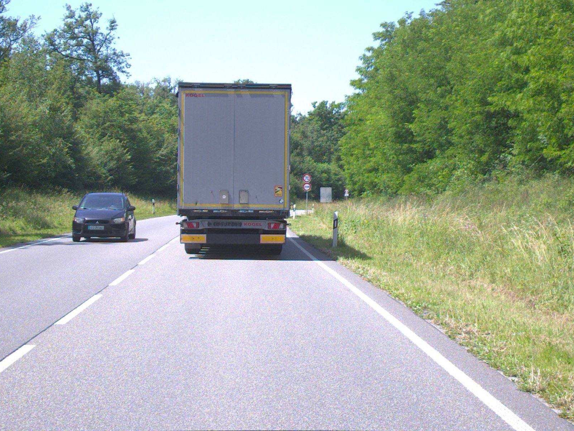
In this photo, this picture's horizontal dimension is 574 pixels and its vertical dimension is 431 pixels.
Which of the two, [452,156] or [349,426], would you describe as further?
[452,156]

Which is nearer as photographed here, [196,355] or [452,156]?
[196,355]

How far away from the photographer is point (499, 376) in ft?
33.9

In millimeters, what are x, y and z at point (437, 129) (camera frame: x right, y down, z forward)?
(6906, -3928, 56592)

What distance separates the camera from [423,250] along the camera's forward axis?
28.0 m

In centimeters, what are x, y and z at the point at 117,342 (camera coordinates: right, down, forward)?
(-169, 125, 1222)

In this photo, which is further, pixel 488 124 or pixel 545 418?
pixel 488 124

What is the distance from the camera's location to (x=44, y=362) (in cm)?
1078

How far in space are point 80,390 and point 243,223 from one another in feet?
59.5

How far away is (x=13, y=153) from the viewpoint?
64.1 metres

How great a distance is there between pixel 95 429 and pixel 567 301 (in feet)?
31.3

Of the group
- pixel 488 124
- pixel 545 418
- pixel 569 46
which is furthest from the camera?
pixel 488 124

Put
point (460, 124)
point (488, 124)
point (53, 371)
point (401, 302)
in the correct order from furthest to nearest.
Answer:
point (460, 124), point (488, 124), point (401, 302), point (53, 371)

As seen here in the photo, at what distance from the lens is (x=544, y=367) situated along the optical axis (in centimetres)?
1009

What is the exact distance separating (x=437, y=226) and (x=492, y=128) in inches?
665

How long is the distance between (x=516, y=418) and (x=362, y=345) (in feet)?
12.8

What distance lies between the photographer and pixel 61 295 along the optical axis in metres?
17.8

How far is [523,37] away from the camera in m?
39.0

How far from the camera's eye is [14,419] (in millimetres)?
8165

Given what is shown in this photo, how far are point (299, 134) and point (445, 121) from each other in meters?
28.2

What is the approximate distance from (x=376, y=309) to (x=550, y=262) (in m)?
3.22

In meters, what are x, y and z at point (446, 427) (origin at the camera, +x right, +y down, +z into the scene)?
(1.03, 1.36, 7.99)

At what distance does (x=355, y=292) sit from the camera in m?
18.8
